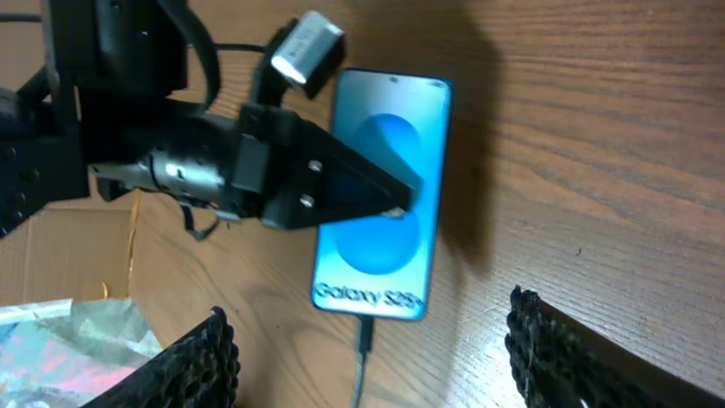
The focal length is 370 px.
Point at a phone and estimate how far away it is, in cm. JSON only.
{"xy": [391, 107], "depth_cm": 22.9}
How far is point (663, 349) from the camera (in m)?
0.194
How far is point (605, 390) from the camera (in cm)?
6.2
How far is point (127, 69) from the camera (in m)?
0.197
